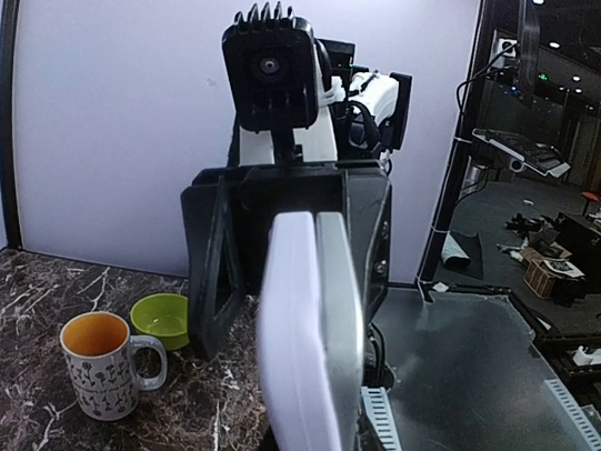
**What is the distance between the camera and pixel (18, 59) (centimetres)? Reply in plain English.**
The range from the camera to pixel (18, 59) is 64.3 cm.

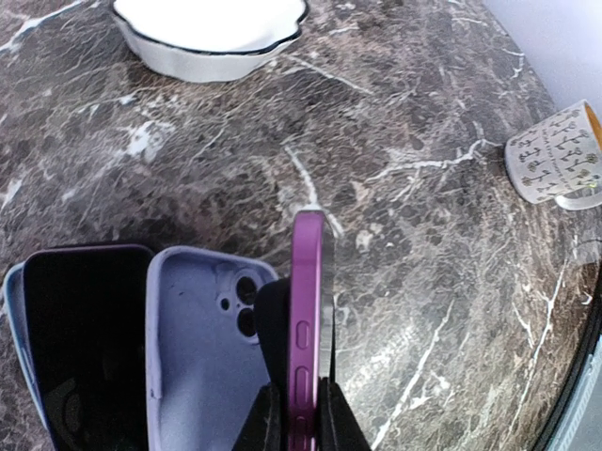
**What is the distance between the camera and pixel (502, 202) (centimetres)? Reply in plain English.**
The range from the camera to pixel (502, 202) is 29.6 cm.

